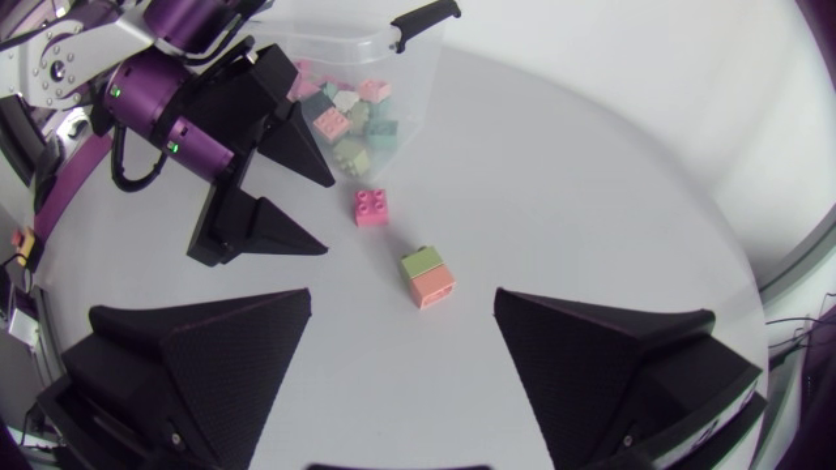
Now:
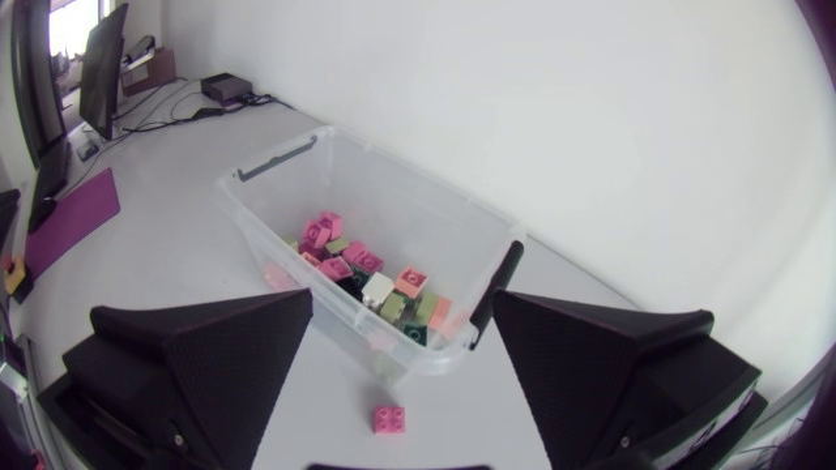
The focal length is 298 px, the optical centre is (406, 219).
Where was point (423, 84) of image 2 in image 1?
out of view
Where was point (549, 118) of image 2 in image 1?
out of view
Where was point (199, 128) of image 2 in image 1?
hidden
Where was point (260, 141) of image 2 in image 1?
hidden
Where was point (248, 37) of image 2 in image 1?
out of view
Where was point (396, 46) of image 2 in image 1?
out of view
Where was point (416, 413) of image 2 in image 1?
[400, 201]
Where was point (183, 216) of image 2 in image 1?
hidden
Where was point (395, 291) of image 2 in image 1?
[365, 100]
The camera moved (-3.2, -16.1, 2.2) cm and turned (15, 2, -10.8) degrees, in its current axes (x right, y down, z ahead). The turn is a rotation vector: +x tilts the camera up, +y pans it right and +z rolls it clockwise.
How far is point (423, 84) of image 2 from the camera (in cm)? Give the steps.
Same point in image 1: out of view, so can't triangulate
Depth by eye: about 54.8 cm
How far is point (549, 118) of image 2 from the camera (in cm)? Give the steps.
Same point in image 1: out of view, so can't triangulate
Depth by eye: about 44.1 cm
